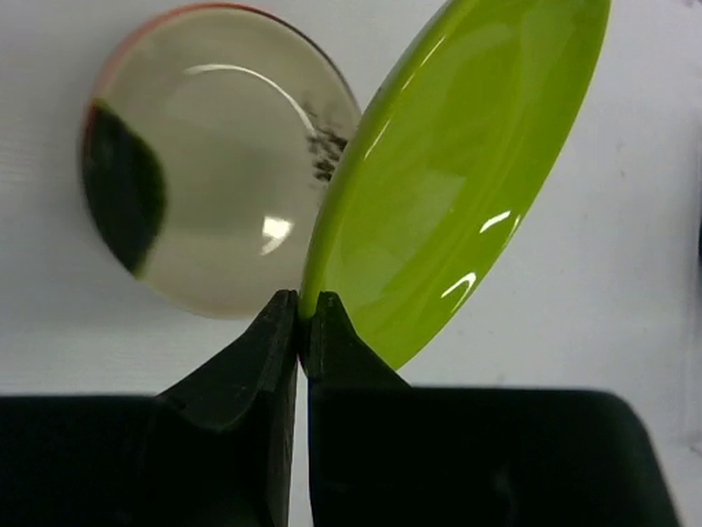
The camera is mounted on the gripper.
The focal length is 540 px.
What's the distance to the spot at pixel (224, 249) from the camera position? (Unit: centimeters) Answer: The spot at pixel (224, 249) sits about 28.2 centimeters away.
Length of the straight line joining the spot at pixel (639, 189) and the spot at pixel (276, 127)? (Unit: centimeters) Answer: Roughly 41.3 centimeters.
Estimate how far from the lens the spot at pixel (639, 189) is. (Unit: centimeters) Answer: Its depth is about 54.2 centimeters.
